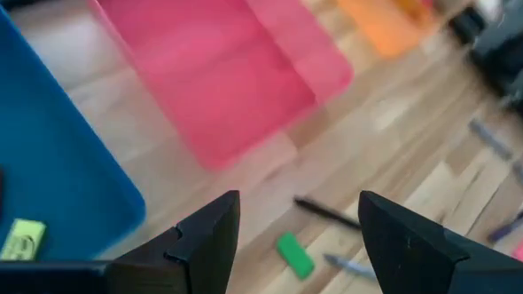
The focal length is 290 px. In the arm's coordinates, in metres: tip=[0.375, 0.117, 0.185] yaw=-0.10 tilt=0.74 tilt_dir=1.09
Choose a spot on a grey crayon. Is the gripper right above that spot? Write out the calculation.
Grey crayon: at (353, 266)
Where the gripper would land: (227, 234)
Offset right in the image ≈ 0.139 m
Offset up in the image ≈ -0.031 m
Image right, in the arm's axes = (cos(yaw), sin(yaw)) = (cos(-0.10), sin(-0.10)) = (0.995, -0.100)
Image up, in the arm's axes = (-sin(yaw), cos(yaw)) = (0.100, 0.995)
Move = offset right × image right + offset up × image up = 0.139 × (0.995, -0.100) + (-0.031) × (0.100, 0.995) = (0.135, -0.045) m
Target = tip + move = (0.375, 0.117) + (0.135, -0.045) = (0.510, 0.072) m
Length of the move = √(0.135² + (-0.045)²) = 0.142 m
Lined up (within 0.02 m)? 0.142 ≥ 0.02, so no
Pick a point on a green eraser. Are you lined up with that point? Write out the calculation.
Green eraser: at (295, 256)
Where the gripper would land: (227, 234)
Offset right in the image ≈ 0.070 m
Offset up in the image ≈ -0.021 m
Image right, in the arm's axes = (cos(yaw), sin(yaw)) = (cos(-0.10), sin(-0.10)) = (0.995, -0.100)
Image up, in the arm's axes = (-sin(yaw), cos(yaw)) = (0.100, 0.995)
Move = offset right × image right + offset up × image up = 0.070 × (0.995, -0.100) + (-0.021) × (0.100, 0.995) = (0.068, -0.028) m
Target = tip + move = (0.375, 0.117) + (0.068, -0.028) = (0.443, 0.089) m
Length of the move = √(0.068² + (-0.028)²) = 0.074 m
Lined up (within 0.02 m)? 0.074 ≥ 0.02, so no
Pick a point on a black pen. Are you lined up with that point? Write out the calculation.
Black pen: at (325, 213)
Where the gripper would land: (227, 234)
Offset right in the image ≈ 0.108 m
Offset up in the image ≈ 0.024 m
Image right, in the arm's axes = (cos(yaw), sin(yaw)) = (cos(-0.10), sin(-0.10)) = (0.995, -0.100)
Image up, in the arm's axes = (-sin(yaw), cos(yaw)) = (0.100, 0.995)
Move = offset right × image right + offset up × image up = 0.108 × (0.995, -0.100) + 0.024 × (0.100, 0.995) = (0.110, 0.013) m
Target = tip + move = (0.375, 0.117) + (0.110, 0.013) = (0.485, 0.130) m
Length of the move = √(0.110² + 0.013²) = 0.111 m
Lined up (within 0.02 m)? 0.111 ≥ 0.02, so no
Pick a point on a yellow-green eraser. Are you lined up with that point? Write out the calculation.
Yellow-green eraser: at (21, 239)
Where the gripper would land: (227, 234)
Offset right in the image ≈ -0.166 m
Offset up in the image ≈ -0.007 m
Image right, in the arm's axes = (cos(yaw), sin(yaw)) = (cos(-0.10), sin(-0.10)) = (0.995, -0.100)
Image up, in the arm's axes = (-sin(yaw), cos(yaw)) = (0.100, 0.995)
Move = offset right × image right + offset up × image up = -0.166 × (0.995, -0.100) + (-0.007) × (0.100, 0.995) = (-0.166, 0.010) m
Target = tip + move = (0.375, 0.117) + (-0.166, 0.010) = (0.209, 0.127) m
Length of the move = √((-0.166)² + 0.010²) = 0.166 m
Lined up (within 0.02 m)? 0.166 ≥ 0.02, so no
